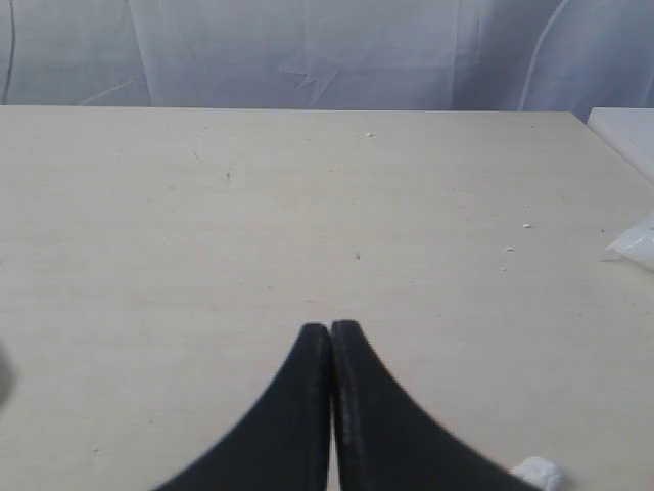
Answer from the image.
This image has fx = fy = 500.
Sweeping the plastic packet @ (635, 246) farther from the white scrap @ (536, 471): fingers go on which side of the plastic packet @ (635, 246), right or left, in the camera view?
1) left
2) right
1)
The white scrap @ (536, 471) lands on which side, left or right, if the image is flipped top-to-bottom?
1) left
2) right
2)
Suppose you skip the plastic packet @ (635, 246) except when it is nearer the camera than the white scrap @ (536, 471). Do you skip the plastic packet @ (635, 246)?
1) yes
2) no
1)
